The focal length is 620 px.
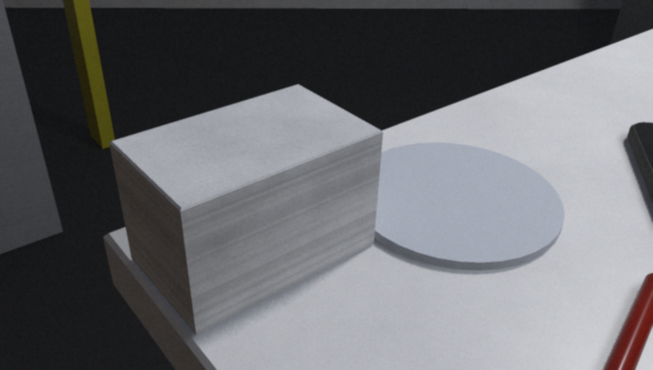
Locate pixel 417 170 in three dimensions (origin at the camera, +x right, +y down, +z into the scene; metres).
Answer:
(0.043, -0.007, 0.293)

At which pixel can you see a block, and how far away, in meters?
(247, 200), 0.195 meters

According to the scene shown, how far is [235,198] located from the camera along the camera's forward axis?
19.2 cm

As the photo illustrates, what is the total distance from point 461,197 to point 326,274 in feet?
0.251

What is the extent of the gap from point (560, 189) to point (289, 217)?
14.4 cm

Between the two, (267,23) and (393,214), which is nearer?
(393,214)

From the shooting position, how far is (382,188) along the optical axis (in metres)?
0.279

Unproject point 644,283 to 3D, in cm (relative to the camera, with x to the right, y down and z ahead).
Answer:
(11.6, 3.6, 22.6)

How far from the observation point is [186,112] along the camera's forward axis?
7.182 ft

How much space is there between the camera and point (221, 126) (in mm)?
223

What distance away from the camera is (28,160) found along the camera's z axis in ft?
4.803

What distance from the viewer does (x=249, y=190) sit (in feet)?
0.636

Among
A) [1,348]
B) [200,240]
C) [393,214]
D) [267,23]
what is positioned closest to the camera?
[200,240]

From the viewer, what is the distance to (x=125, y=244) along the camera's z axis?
0.814 feet

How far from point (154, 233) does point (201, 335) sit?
38 millimetres

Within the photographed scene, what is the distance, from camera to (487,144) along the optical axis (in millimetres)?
324

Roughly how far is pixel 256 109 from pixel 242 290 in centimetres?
6.8

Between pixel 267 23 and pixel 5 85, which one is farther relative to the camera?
pixel 267 23
